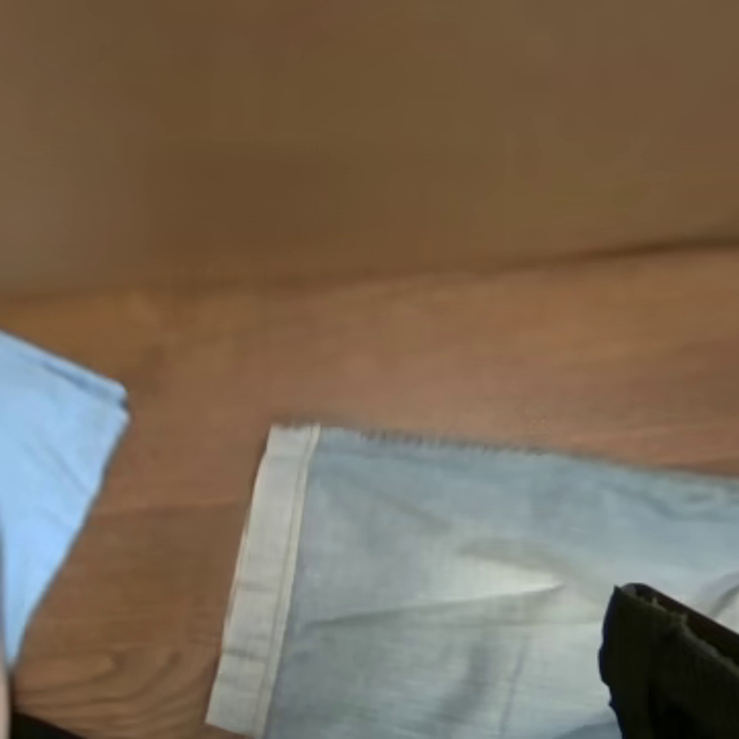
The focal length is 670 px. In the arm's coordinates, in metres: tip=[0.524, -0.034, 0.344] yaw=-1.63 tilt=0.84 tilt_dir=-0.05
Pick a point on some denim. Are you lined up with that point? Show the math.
Denim: at (436, 557)
Going straight down, the gripper lands at: (288, 633)
Gap right in the picture ≈ 0.095 m
Gap up in the picture ≈ 0.047 m
Picture right, in the arm's axes = (cos(yaw), sin(yaw)) = (cos(-1.63), sin(-1.63)) = (-0.059, -0.998)
Picture up, in the arm's axes = (-sin(yaw), cos(yaw)) = (0.998, -0.059)
Move = gap right · picture right + gap up · picture up = 0.095 · (-0.059, -0.998) + 0.047 · (0.998, -0.059) = (0.041, -0.098) m
Goal = tip + move = (0.524, -0.034) + (0.041, -0.098) = (0.565, -0.132) m
Length of the move = √(0.041² + (-0.098)²) = 0.106 m
Lined up (within 0.02 m)? 0.106 ≥ 0.02, so no
